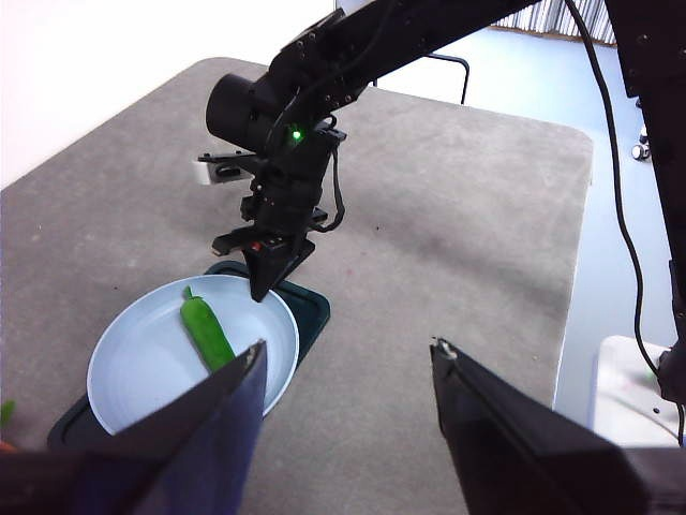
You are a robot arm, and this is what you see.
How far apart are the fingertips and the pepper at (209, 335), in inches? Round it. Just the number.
16
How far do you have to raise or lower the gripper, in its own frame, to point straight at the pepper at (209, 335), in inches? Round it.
down 7
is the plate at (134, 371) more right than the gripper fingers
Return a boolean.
false
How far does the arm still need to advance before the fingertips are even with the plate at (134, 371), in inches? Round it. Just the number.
12
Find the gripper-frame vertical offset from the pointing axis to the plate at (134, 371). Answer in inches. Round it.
down 8
